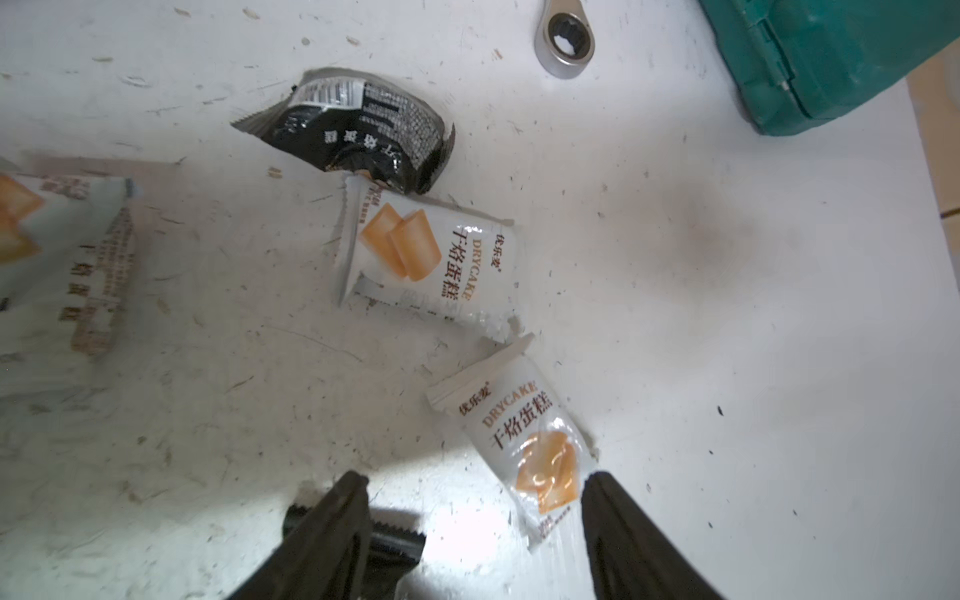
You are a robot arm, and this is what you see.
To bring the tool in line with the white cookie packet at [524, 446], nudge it right.
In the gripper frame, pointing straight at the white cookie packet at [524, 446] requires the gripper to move down.
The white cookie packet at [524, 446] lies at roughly 14.0 cm from the camera.
